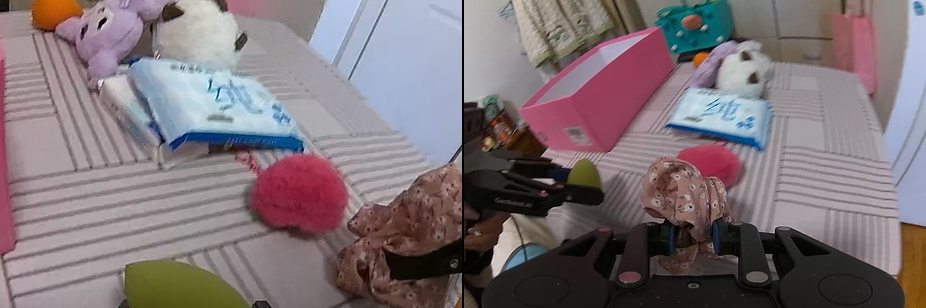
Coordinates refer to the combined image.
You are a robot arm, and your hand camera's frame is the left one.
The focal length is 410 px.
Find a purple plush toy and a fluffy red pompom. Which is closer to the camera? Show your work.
Purple plush toy: at (113, 25), depth ≈ 29.7 cm
Fluffy red pompom: at (299, 197), depth ≈ 23.6 cm
Comparison: 23.6 < 29.7
Closer to the camera: fluffy red pompom
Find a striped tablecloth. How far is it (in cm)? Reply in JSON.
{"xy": [88, 200], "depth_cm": 23.3}
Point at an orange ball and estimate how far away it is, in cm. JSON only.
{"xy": [53, 9], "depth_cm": 33.5}
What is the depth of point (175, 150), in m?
0.24
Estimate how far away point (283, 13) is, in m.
0.73
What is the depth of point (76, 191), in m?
0.23
